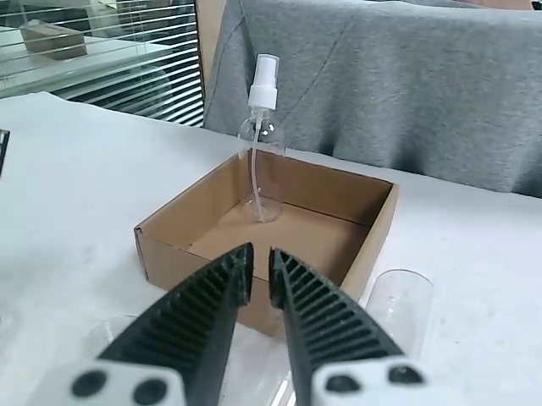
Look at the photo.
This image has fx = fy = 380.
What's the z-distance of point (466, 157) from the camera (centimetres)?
~43.6 cm
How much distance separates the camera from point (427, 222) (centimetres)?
~39.1 cm
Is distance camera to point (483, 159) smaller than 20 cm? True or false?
False
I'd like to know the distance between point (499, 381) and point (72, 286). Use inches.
~12.1 in
